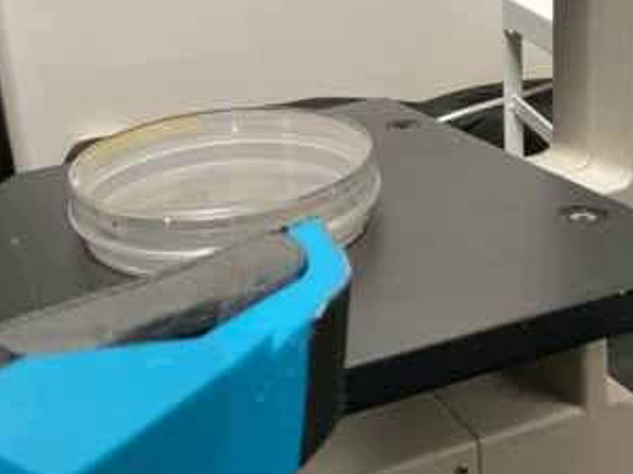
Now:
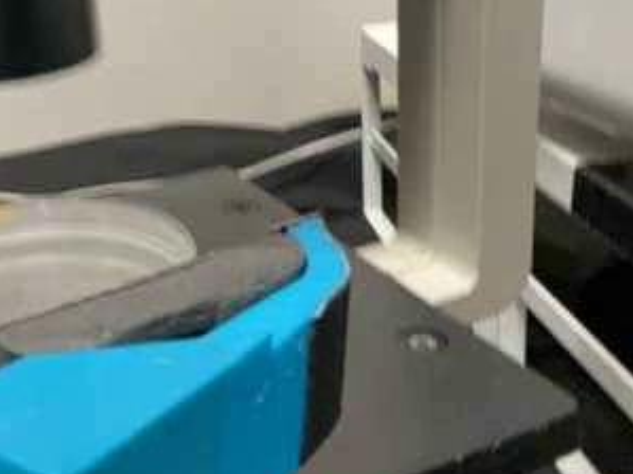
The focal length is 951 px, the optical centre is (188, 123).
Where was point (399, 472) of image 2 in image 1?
[567, 300]
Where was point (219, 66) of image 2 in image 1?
[357, 45]
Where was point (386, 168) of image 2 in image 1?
[527, 125]
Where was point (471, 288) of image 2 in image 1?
[627, 186]
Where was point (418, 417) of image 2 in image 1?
[582, 265]
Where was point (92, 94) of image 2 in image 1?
[234, 74]
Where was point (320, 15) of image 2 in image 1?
out of view
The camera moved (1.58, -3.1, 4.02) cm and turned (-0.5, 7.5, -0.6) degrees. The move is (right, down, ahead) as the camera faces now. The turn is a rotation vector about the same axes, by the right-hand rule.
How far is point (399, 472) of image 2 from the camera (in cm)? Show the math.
Match in image 1: (567, 300)
Lens distortion: small
With the camera's turn undone = (567, 300) rotated by (0.5, -7.5, 0.6) degrees = (427, 287)
Parallax in y = 287 - 472 = -185 px
Pixels from centre = 287 - 123 = 164 px
Depth = (focal length · move down - pixels from centre · move ahead) / parallax = (951 · (-3.1) - 164 · 4.02) / (-185) = (-2948.1 - 659.28) / (-185) = -3607.38 / (-185) = 19.5 cm
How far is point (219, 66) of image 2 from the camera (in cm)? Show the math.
Match in image 1: (357, 45)
Lens distortion: small
With the camera's turn undone = (357, 45) rotated by (0.5, -7.5, 0.6) degrees = (232, 39)
Parallax in y = 39 - 66 = -27 px
Pixels from centre = 39 - 123 = -84 px
Depth = (focal length · move down - pixels from centre · move ahead) / parallax = (951 · (-3.1) - (-84) · 4.02) / (-27) = (-2948.1 - (-337.68)) / (-27) = -2610.42 / (-27) = 96.7 cm
